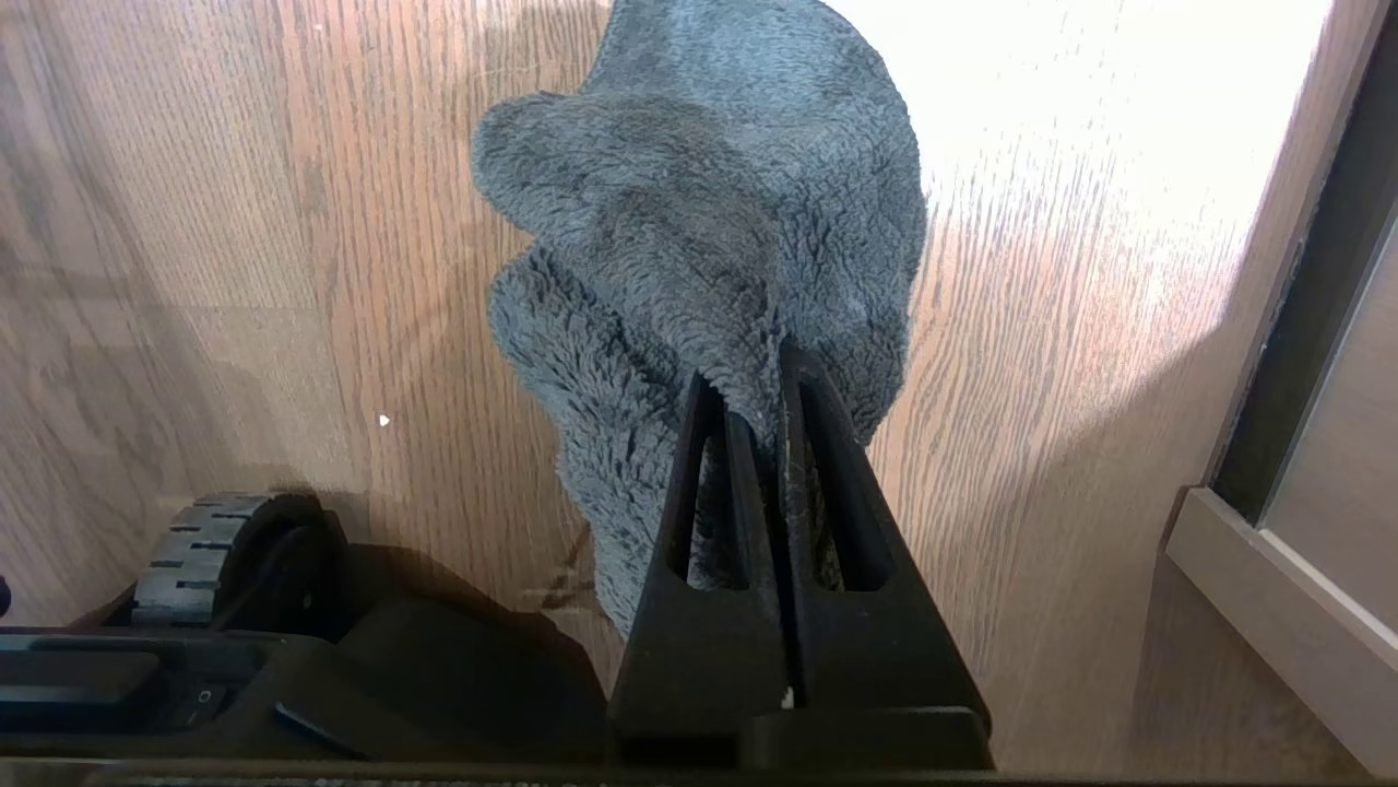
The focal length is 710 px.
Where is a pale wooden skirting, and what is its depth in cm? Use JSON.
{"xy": [1267, 613], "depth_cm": 44.9}
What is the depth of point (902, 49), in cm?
41.1
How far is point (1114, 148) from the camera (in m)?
0.431
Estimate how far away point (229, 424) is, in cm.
52.4
